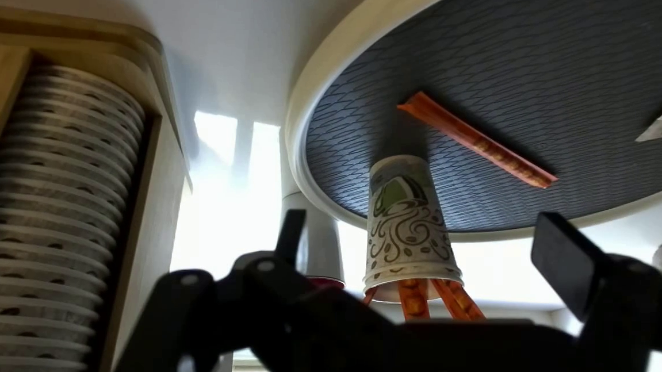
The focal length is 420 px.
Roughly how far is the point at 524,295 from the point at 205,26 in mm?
998

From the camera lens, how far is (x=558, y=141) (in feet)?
1.256

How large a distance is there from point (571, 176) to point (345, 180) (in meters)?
0.240

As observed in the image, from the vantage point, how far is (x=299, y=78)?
324mm

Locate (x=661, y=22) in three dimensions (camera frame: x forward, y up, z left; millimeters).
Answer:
(267, 106, -213)

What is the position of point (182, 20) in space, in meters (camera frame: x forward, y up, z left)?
(0.283, 0.111, 0.100)

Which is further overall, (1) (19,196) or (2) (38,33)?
(2) (38,33)

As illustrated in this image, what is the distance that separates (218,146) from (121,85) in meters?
0.128

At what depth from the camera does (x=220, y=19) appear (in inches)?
11.12

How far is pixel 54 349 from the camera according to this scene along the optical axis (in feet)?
0.732

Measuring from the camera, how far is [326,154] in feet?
1.284

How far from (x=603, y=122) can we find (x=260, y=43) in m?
0.296

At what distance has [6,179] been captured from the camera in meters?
0.237

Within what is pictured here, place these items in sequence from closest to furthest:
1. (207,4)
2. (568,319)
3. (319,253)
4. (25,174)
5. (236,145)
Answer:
1. (25,174)
2. (207,4)
3. (236,145)
4. (319,253)
5. (568,319)

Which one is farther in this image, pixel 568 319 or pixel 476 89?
pixel 568 319

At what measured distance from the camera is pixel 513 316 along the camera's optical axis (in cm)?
119.1

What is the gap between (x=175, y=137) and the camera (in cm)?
37.7

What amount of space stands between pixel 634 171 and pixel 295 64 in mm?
374

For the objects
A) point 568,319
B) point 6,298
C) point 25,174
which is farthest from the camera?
point 568,319

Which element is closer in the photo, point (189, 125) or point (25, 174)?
point (25, 174)

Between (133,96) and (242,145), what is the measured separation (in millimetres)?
122

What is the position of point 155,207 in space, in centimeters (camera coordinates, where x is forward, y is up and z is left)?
(31.6, -1.6, 13.0)

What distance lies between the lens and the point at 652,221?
60.3 cm
